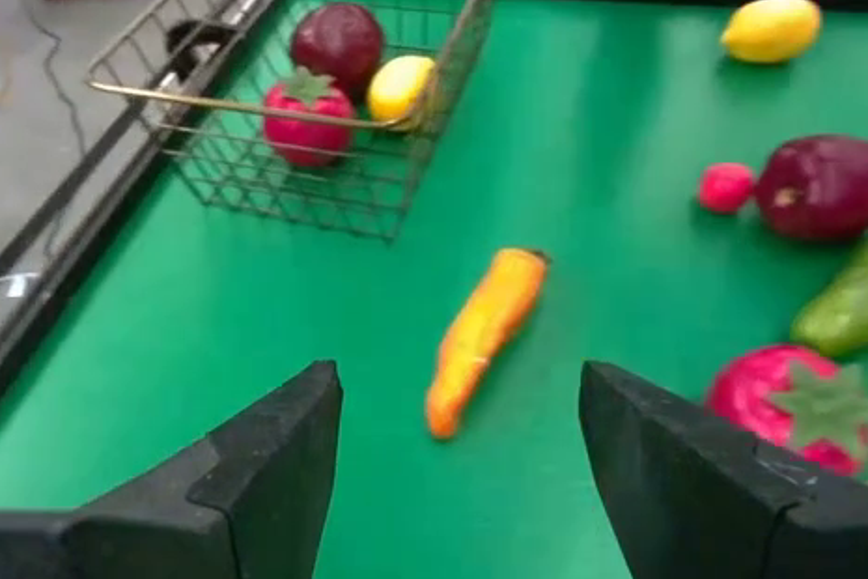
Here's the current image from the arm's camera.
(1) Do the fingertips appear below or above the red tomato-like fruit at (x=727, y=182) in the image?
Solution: Below.
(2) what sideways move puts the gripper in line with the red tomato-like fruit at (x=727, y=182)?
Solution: Right: 201 mm.
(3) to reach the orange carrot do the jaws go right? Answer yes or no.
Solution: Yes.
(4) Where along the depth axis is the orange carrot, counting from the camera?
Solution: 350 mm.
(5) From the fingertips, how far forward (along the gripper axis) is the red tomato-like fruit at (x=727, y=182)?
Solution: 301 mm.
